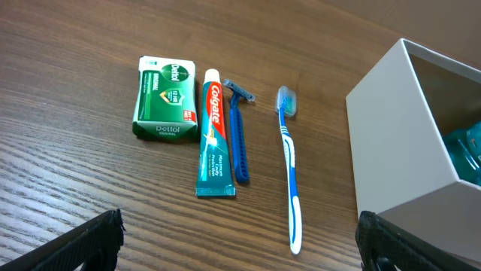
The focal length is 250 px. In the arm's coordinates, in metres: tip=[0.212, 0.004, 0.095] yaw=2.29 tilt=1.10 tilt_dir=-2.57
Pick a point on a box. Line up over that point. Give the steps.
Box: pixel (413, 101)
Going straight down, the gripper lands at: (198, 263)
Gap right in the image ~ 0.165 m
Gap up in the image ~ 0.125 m
Image right, in the arm's axes = (cos(yaw), sin(yaw)) = (cos(2.29), sin(2.29)) = (-0.659, 0.752)
Image up, in the arm's axes = (-sin(yaw), cos(yaw)) = (-0.752, -0.659)
Move = gap right * image right + gap up * image up = 0.165 * (-0.659, 0.752) + 0.125 * (-0.752, -0.659) = (-0.203, 0.042) m
Goal = tip + move = (0.212, 0.004) + (-0.203, 0.042) = (0.009, 0.046) m
Distance to move = sqrt((-0.203)**2 + 0.042**2) = 0.207 m
Lined up before moving (within 0.02 m)? 0.207 >= 0.02, so no
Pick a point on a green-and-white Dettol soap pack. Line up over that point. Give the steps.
Green-and-white Dettol soap pack: pixel (164, 120)
Going straight down, the gripper lands at: (198, 263)
Gap right in the image ~ -0.045 m
Gap up in the image ~ 0.107 m
Image right, in the arm's axes = (cos(yaw), sin(yaw)) = (cos(2.29), sin(2.29)) = (-0.659, 0.752)
Image up, in the arm's axes = (-sin(yaw), cos(yaw)) = (-0.752, -0.659)
Move = gap right * image right + gap up * image up = -0.045 * (-0.659, 0.752) + 0.107 * (-0.752, -0.659) = (-0.051, -0.104) m
Goal = tip + move = (0.212, 0.004) + (-0.051, -0.104) = (0.161, -0.100) m
Distance to move = sqrt((-0.051)**2 + (-0.104)**2) = 0.116 m
Lined up before moving (within 0.02 m)? 0.116 >= 0.02, so no
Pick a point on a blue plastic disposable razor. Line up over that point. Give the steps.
Blue plastic disposable razor: pixel (241, 169)
Going straight down, the gripper lands at: (198, 263)
Gap right in the image ~ 0.031 m
Gap up in the image ~ 0.081 m
Image right, in the arm's axes = (cos(yaw), sin(yaw)) = (cos(2.29), sin(2.29)) = (-0.659, 0.752)
Image up, in the arm's axes = (-sin(yaw), cos(yaw)) = (-0.752, -0.659)
Move = gap right * image right + gap up * image up = 0.031 * (-0.659, 0.752) + 0.081 * (-0.752, -0.659) = (-0.081, -0.030) m
Goal = tip + move = (0.212, 0.004) + (-0.081, -0.030) = (0.131, -0.026) m
Distance to move = sqrt((-0.081)**2 + (-0.030)**2) = 0.086 m
Lined up before moving (within 0.02 m)? 0.086 >= 0.02, so no
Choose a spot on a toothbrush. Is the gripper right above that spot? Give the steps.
Toothbrush: pixel (286, 95)
Going straight down, the gripper lands at: (198, 263)
Gap right in the image ~ 0.086 m
Gap up in the image ~ 0.186 m
Image right, in the arm's axes = (cos(yaw), sin(yaw)) = (cos(2.29), sin(2.29)) = (-0.659, 0.752)
Image up, in the arm's axes = (-sin(yaw), cos(yaw)) = (-0.752, -0.659)
Move = gap right * image right + gap up * image up = 0.086 * (-0.659, 0.752) + 0.186 * (-0.752, -0.659) = (-0.197, -0.058) m
Goal = tip + move = (0.212, 0.004) + (-0.197, -0.058) = (0.015, -0.054) m
Distance to move = sqrt((-0.197)**2 + (-0.058)**2) = 0.205 m
Lined up (within 0.02 m)? 0.205 >= 0.02, so no
